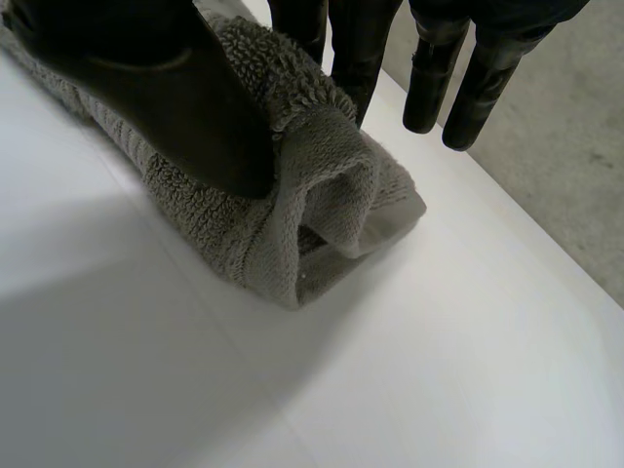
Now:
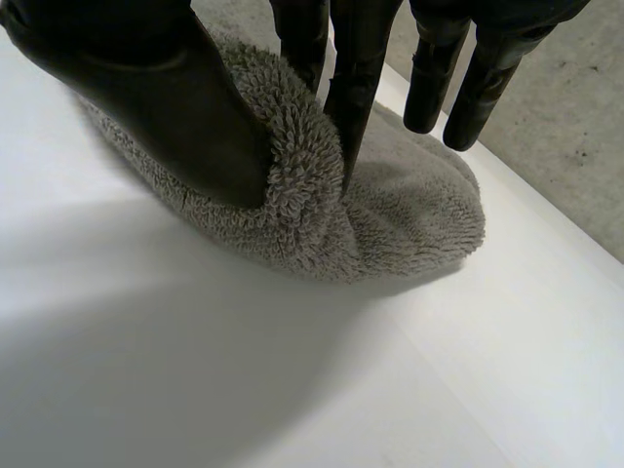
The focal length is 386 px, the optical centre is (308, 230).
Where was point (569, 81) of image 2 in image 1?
out of view
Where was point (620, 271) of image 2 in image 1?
[490, 186]
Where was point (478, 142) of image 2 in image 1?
hidden
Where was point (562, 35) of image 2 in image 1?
out of view
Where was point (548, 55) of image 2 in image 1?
out of view
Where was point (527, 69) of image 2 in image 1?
out of view
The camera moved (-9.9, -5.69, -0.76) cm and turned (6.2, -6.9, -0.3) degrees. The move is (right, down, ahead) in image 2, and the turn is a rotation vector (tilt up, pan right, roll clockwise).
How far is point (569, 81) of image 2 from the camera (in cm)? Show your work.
In image 1: out of view, so can't triangulate
Estimated depth ≈ 54.8 cm
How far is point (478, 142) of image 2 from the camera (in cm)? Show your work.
In image 1: hidden, so can't triangulate
Estimated depth ≈ 62.4 cm
